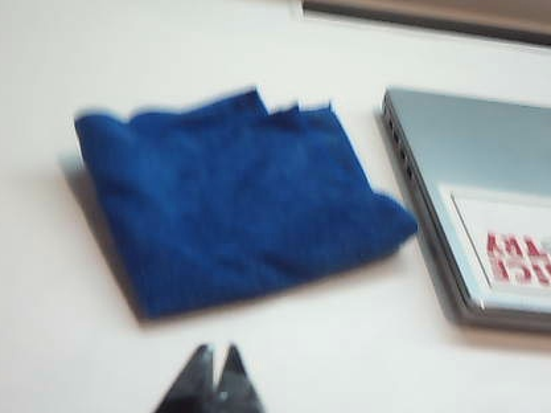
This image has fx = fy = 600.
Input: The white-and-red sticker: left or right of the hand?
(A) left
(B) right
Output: B
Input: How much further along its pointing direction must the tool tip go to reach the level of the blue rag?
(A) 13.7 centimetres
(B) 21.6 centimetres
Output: B
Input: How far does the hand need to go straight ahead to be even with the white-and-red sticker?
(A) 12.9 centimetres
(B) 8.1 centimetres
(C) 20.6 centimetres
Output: C
